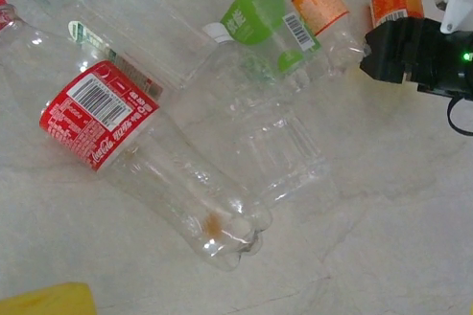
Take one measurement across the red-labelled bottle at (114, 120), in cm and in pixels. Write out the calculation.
Actual size ≈ 5.8 cm
Edges: (83, 161), (139, 90)
Apparent size = √((139 - 83)² + (161 - 90)²) = 90 px
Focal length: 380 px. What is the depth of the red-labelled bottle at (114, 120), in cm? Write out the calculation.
Depth = focal length · actual size / apparent size = 380 · 5.8 / 90 = 24.5 cm
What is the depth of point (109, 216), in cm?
27.3
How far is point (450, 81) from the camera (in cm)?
34.3
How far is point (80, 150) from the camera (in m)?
0.24
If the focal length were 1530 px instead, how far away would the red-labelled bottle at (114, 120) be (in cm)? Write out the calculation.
Depth = focal length · actual size / apparent size = 1530 · 5.8 / 90 = 98.6 cm
